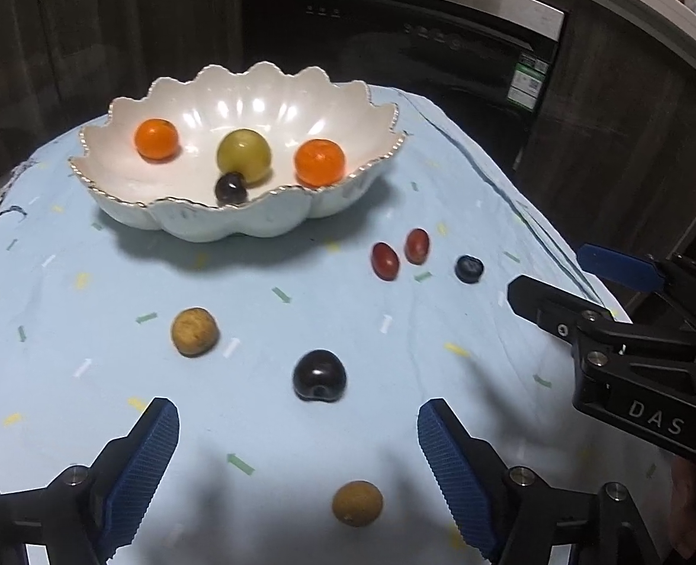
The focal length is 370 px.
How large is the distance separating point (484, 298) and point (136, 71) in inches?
26.15

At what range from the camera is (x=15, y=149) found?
1.208ft

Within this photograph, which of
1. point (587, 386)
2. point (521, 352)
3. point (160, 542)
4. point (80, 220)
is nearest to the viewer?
point (587, 386)

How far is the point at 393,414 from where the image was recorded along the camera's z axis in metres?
0.191

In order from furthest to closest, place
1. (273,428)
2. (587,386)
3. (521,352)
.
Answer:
(521,352)
(273,428)
(587,386)

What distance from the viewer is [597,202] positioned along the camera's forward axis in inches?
18.68

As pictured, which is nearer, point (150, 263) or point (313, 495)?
point (313, 495)

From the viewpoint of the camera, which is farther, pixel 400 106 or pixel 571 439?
pixel 400 106

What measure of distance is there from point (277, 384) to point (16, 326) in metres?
0.200

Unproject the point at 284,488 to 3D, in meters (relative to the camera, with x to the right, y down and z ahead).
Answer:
(-0.029, 0.100, 0.156)

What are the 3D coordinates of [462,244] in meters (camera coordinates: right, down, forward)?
(0.096, -0.033, 0.293)

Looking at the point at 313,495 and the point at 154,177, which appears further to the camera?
the point at 154,177

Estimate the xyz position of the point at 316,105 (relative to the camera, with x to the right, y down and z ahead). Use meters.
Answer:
(-0.029, -0.193, 0.363)

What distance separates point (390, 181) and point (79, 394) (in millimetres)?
310

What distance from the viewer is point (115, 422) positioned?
160 millimetres

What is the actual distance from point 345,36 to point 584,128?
1.361 ft

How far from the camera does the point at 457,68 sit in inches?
18.91

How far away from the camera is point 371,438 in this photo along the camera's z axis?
180 millimetres

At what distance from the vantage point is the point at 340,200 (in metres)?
0.243

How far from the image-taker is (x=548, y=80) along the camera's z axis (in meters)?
0.410

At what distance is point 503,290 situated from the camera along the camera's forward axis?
265 mm

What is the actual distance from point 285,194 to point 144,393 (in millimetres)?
138

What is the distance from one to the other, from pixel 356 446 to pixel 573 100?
53.0 centimetres
